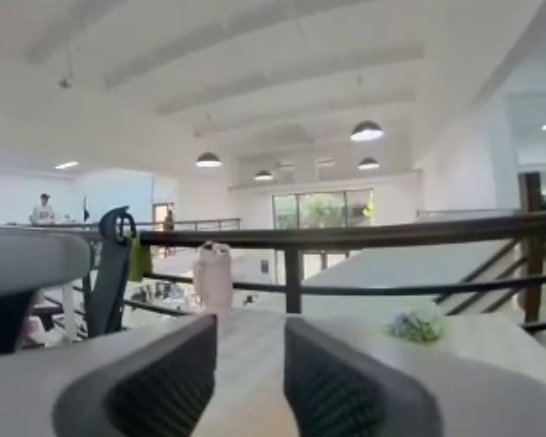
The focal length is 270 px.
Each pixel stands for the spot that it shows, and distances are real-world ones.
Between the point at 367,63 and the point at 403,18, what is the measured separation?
2.389 ft

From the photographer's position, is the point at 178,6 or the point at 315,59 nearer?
the point at 178,6

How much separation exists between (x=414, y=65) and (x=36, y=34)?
4.54 metres

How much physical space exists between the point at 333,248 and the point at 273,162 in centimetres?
389.6

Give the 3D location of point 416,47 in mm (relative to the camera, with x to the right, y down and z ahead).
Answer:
(1850, -2092, 2805)

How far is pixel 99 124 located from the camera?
3.27 meters

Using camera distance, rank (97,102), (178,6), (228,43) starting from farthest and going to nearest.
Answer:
1. (97,102)
2. (228,43)
3. (178,6)

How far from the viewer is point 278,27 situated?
7.891 feet

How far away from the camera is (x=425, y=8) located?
216.5 centimetres

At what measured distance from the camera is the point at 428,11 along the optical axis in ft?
7.25

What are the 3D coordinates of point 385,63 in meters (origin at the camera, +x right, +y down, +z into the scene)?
(1.487, -1.948, 3.016)

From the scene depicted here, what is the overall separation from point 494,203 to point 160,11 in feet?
12.78

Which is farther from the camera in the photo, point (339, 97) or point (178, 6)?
point (339, 97)

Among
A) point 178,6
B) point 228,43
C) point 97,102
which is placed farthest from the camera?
point 97,102

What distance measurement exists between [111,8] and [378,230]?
2.79 m

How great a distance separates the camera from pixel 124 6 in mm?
1792

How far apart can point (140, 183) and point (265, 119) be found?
7.420 feet

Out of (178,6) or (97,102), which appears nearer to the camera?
(178,6)

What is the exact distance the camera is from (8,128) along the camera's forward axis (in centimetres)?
248.6

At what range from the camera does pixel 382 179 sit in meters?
4.32

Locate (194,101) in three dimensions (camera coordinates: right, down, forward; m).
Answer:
(-1.127, -1.673, 3.539)

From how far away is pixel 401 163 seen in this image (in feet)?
14.15

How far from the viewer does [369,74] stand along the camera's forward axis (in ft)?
10.79
